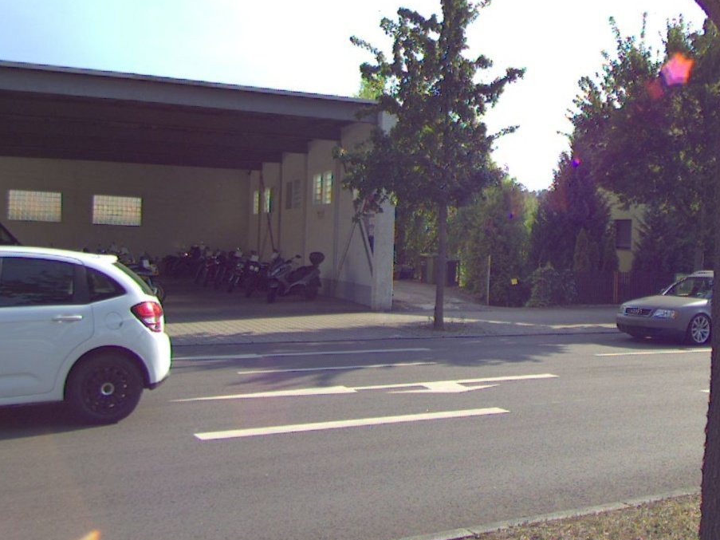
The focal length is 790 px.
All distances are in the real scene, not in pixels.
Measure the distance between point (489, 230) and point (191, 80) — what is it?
38.0 ft

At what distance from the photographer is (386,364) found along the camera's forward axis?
421 inches

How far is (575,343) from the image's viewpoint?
45.1 ft

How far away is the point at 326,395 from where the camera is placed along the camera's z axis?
821 centimetres

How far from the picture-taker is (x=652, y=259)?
25.8 m

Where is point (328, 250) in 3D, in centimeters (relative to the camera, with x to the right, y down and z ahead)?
(-91, -60, 2436)

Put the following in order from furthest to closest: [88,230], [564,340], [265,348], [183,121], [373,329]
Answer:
[88,230] → [183,121] → [373,329] → [564,340] → [265,348]

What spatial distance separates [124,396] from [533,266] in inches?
656

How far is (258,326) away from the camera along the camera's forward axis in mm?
15258

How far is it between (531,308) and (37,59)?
12972 millimetres

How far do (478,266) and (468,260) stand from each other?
1.48ft

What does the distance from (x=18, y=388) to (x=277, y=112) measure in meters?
17.4

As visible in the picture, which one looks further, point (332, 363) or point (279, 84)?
point (279, 84)

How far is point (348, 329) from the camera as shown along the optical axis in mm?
15608

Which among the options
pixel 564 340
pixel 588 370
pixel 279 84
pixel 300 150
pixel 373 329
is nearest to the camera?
pixel 588 370

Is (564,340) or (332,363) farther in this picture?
(564,340)

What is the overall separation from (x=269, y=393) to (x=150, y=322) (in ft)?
5.37

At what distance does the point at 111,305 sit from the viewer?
7271 mm

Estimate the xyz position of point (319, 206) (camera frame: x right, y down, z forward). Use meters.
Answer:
(-1.28, -1.98, 25.85)

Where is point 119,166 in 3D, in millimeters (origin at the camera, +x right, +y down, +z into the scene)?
(-10648, -4464, 36345)

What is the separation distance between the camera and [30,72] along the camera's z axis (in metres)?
16.9

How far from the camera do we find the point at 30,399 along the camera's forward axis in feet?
23.2

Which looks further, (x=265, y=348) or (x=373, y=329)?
(x=373, y=329)
